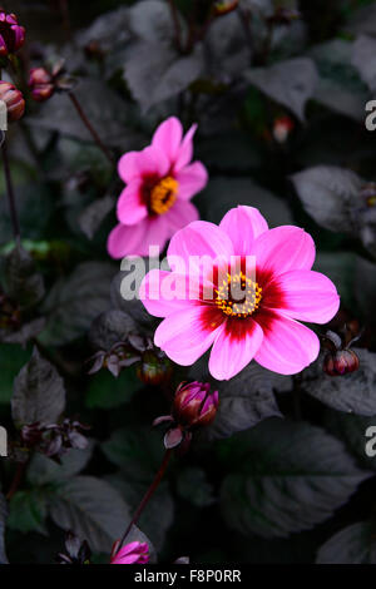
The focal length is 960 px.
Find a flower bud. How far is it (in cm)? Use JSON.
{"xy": [194, 405], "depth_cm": 41.8}
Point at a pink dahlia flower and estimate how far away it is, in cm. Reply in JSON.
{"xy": [257, 307], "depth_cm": 46.1}
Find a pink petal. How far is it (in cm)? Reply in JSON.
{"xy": [306, 296], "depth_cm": 43.6}
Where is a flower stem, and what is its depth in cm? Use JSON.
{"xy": [147, 495], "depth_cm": 44.1}
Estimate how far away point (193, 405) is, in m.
0.418
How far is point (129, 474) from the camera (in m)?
0.568
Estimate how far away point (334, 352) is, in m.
0.442
